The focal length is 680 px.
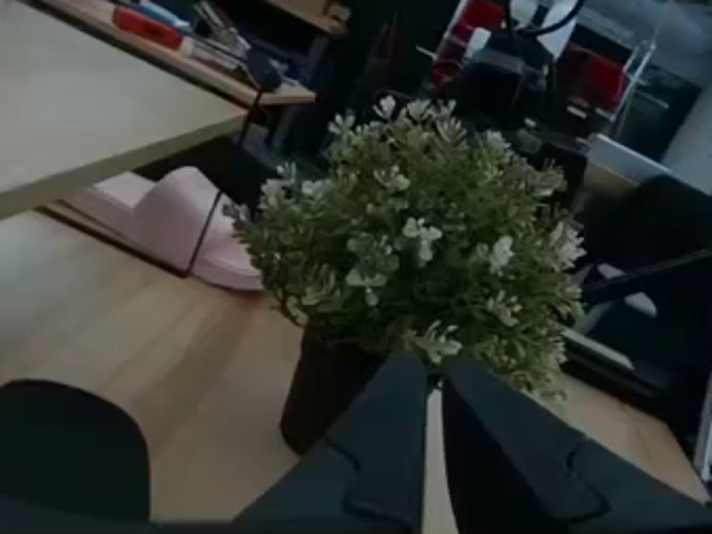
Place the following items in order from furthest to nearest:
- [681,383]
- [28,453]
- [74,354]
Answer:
1. [681,383]
2. [74,354]
3. [28,453]

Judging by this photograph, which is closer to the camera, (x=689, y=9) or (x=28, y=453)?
(x=28, y=453)

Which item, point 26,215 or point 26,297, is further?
point 26,215

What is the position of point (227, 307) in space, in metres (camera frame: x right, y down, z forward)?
(-0.104, 0.034, 0.560)

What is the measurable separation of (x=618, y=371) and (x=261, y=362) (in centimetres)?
49.2

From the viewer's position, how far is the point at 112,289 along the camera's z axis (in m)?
0.504

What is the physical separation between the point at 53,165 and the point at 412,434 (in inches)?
9.51

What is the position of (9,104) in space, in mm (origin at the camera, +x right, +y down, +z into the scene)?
(-160, -75, 316)

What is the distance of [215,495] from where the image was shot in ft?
1.179

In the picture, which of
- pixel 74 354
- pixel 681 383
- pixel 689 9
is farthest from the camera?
pixel 689 9

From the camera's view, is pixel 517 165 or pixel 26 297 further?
pixel 26 297

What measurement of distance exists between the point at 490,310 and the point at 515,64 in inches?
13.38

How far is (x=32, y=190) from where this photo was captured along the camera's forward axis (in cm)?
25.0

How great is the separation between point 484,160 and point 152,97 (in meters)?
0.225

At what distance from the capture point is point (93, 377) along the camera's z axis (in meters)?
0.404

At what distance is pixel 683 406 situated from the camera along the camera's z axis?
78.1 cm

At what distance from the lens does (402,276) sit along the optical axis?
1.102 feet

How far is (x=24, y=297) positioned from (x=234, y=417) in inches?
6.23

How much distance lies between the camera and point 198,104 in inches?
19.26

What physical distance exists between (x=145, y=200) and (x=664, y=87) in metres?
4.250

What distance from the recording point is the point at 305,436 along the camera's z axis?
1.359 ft

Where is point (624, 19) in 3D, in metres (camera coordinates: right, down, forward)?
(1.650, -1.512, 4.126)

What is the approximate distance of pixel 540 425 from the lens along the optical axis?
0.253 ft
